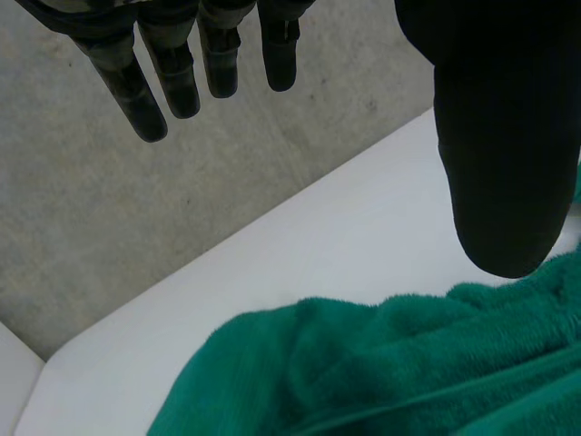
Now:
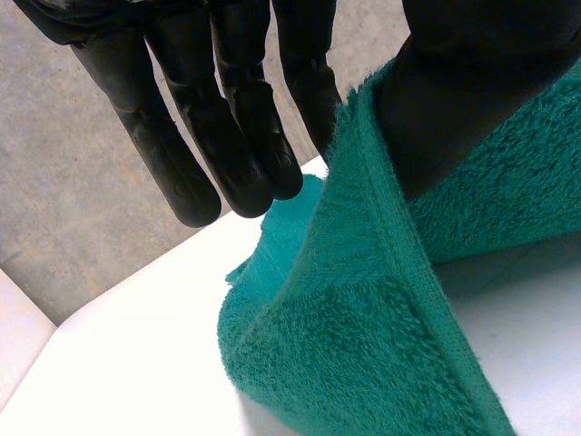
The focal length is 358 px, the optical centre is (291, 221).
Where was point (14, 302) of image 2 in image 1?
[0, 342]
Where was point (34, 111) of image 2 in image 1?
[19, 143]
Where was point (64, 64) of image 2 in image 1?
[52, 94]
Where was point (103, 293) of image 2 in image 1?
[92, 325]
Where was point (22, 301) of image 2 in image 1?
[7, 339]
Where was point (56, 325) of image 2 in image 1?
[44, 360]
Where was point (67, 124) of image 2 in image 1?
[55, 157]
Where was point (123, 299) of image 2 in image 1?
[116, 338]
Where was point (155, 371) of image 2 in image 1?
out of view
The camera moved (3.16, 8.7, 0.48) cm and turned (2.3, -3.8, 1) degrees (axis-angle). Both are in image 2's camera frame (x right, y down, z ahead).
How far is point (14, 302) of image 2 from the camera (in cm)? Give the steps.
Same point in image 1: (0, 342)
Lens distortion: small
With the camera's turn undone = (0, 342) rotated by (-2.3, 3.8, -1) degrees = (36, 357)
Shift in y = 357 - 302 = 55 px
Pixels from centre = 357 - 221 = 136 px
Depth = (focal length × move down - pixels from centre × move ahead) / shift = (358 × 8.7 - 136 × 0.48) / 55 = (3114.6 - 65.28) / 55 = 3049.32 / 55 = 55.4 cm
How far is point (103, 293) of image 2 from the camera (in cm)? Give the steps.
Same point in image 1: (92, 325)
Lens distortion: small
With the camera's turn undone = (92, 325) rotated by (-2.3, 3.8, -1) degrees = (122, 340)
Shift in y = 340 - 293 = 47 px
Pixels from centre = 340 - 221 = 119 px
Depth = (focal length × move down - pixels from centre × move ahead) / shift = (358 × 8.7 - 119 × 0.48) / 47 = (3114.6 - 57.12) / 47 = 3057.48 / 47 = 65.1 cm
